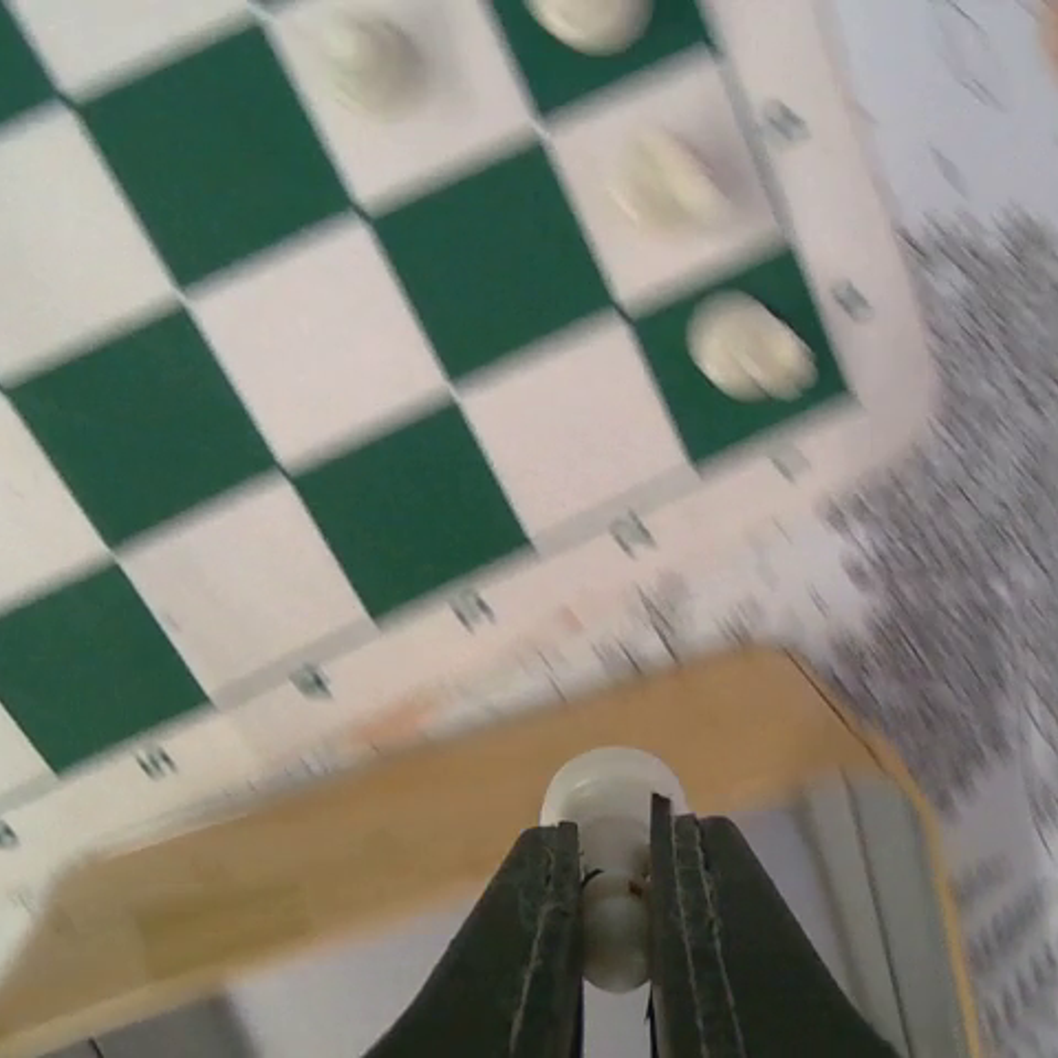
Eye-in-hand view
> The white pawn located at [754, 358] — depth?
192 millimeters
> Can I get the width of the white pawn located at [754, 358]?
19 millimeters
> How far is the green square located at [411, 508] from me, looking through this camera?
193 millimeters
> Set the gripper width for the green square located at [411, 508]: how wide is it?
36 millimeters
